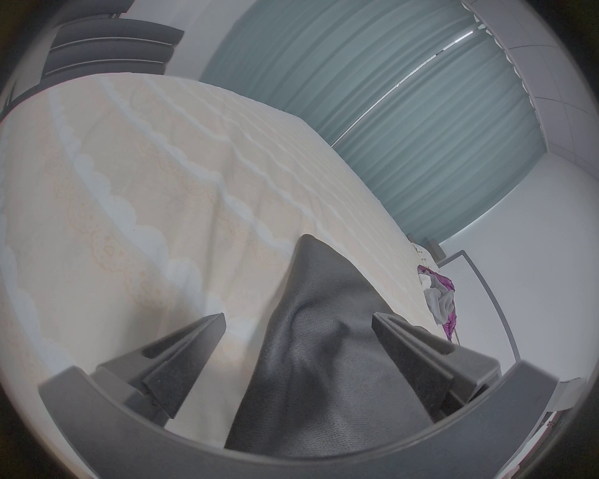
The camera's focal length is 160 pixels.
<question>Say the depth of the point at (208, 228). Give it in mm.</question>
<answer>About 99 millimeters.</answer>
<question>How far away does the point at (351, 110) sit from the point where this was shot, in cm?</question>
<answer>Roughly 112.4 centimeters.</answer>
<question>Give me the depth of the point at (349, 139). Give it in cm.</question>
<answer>Around 127.4 centimeters.</answer>
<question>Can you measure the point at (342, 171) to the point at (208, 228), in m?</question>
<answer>My estimate is 0.695 meters.</answer>
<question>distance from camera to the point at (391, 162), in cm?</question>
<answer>Around 129.7 centimeters.</answer>
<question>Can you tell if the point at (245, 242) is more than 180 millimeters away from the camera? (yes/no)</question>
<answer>no</answer>
